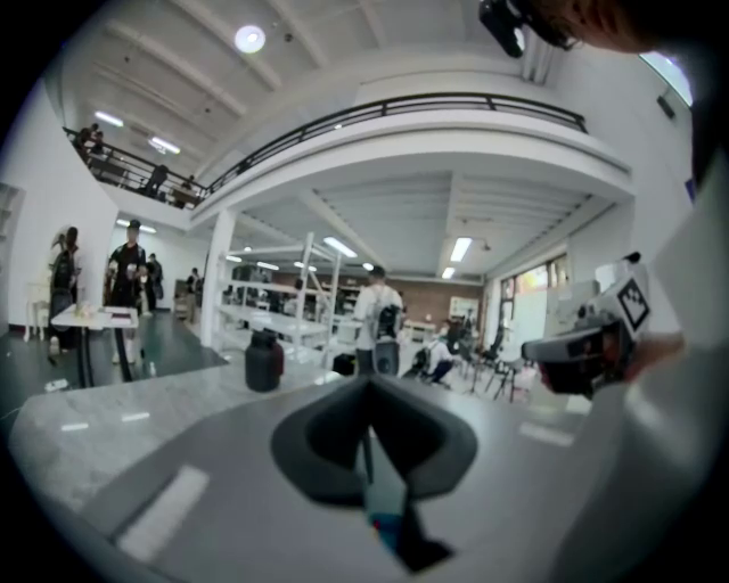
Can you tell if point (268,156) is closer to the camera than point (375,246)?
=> yes
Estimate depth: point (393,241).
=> 3.92 meters
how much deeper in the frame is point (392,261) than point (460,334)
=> 1.84 meters
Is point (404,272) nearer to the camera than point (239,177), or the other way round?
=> point (239,177)
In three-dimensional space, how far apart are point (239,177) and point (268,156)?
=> 0.75 meters
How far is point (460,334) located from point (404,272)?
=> 3.13 meters
